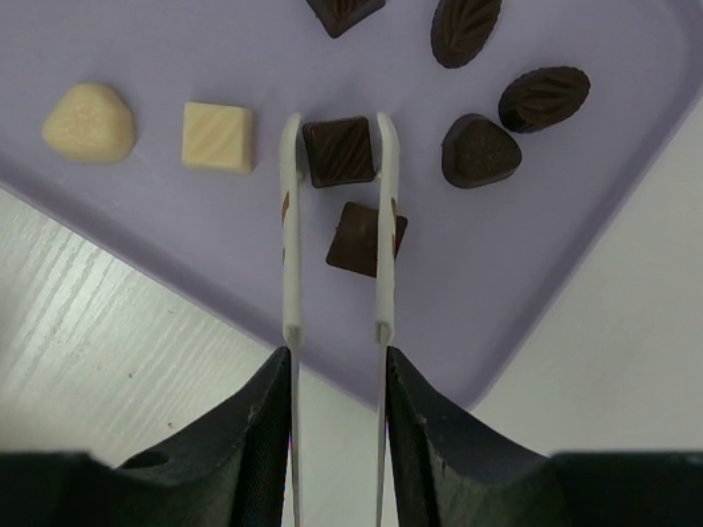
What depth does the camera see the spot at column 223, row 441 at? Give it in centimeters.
~8.2cm
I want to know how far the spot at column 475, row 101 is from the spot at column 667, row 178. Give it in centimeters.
~9.9cm
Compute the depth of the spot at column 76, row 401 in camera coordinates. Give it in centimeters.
~22.8cm
